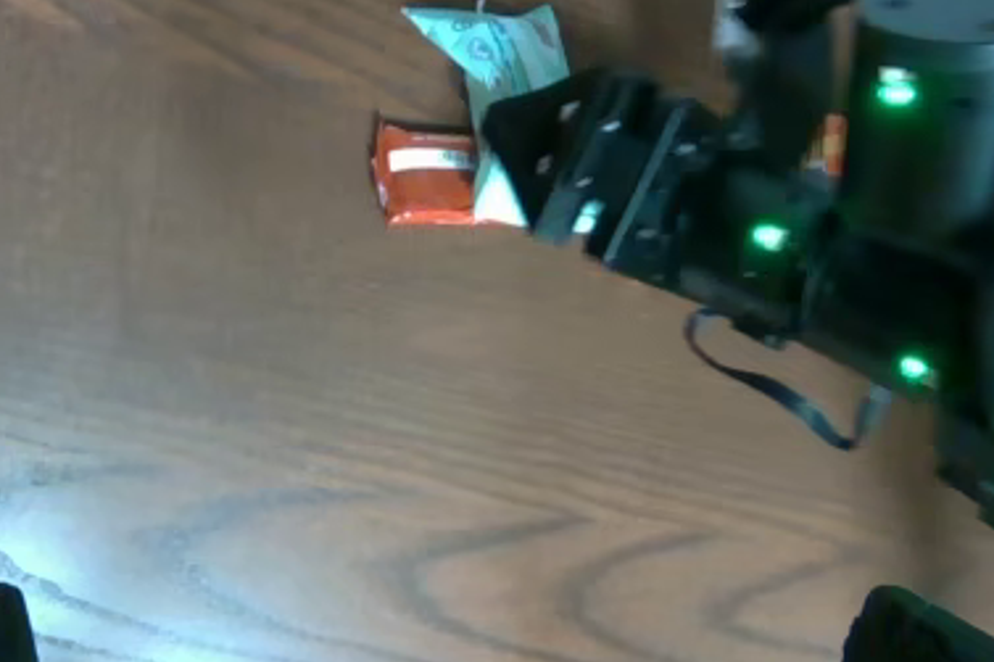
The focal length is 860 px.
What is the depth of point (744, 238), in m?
0.290
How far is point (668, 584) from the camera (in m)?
0.470
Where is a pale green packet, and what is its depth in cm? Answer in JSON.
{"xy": [507, 51], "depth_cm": 41.1}
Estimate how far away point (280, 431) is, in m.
0.401
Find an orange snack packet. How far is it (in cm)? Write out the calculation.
Location: (423, 159)
Edges: (424, 133), (424, 222)
Apparent size = 222 - 133 = 89 px
True size ≈ 4.3 cm
Depth = focal length × true size / apparent size = 860 × 4.3 / 89 = 41.6 cm
